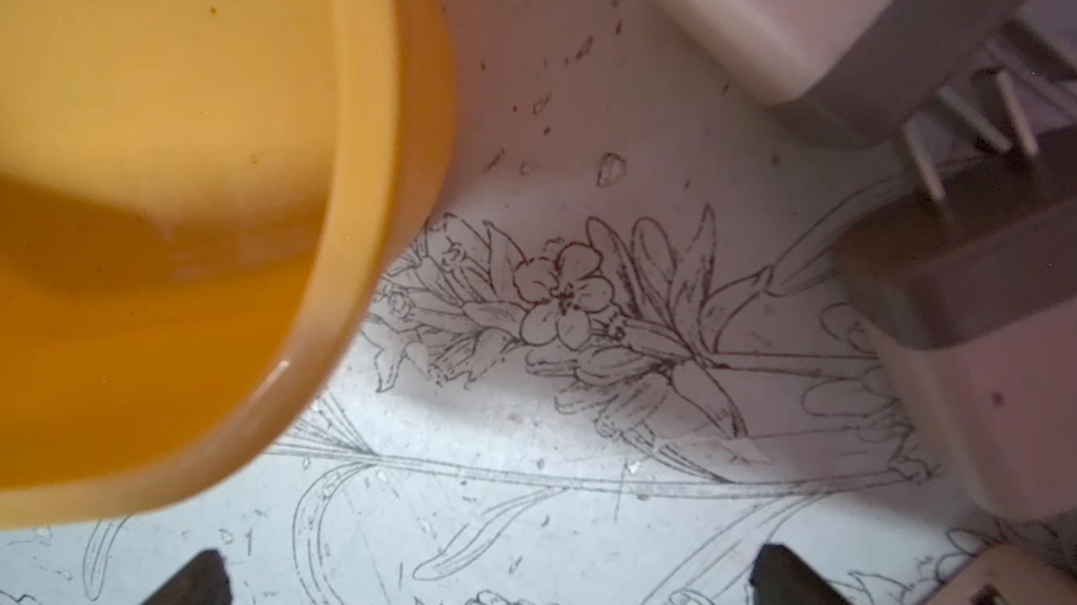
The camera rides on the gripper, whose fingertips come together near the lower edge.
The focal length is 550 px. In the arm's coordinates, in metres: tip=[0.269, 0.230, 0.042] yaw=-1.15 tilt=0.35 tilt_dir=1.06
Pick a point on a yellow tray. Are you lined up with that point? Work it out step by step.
Yellow tray: at (90, 70)
Spot straight below the gripper: (526, 476)
Gap right in the picture ≈ -0.104 m
Gap up in the picture ≈ 0.087 m
Picture right, in the arm's axes = (cos(yaw), sin(yaw)) = (cos(-1.15), sin(-1.15)) = (0.408, -0.913)
Picture up, in the arm's axes = (-sin(yaw), cos(yaw)) = (0.913, 0.408)
Move = gap right × picture right + gap up × picture up = -0.104 × (0.408, -0.913) + 0.087 × (0.913, 0.408) = (0.037, 0.130) m
New position = tip + move = (0.269, 0.230) + (0.037, 0.130) = (0.306, 0.360) m
Length of the move = √(0.037² + 0.130²) = 0.135 m
Lined up (within 0.02 m)? 0.135 ≥ 0.02, so no
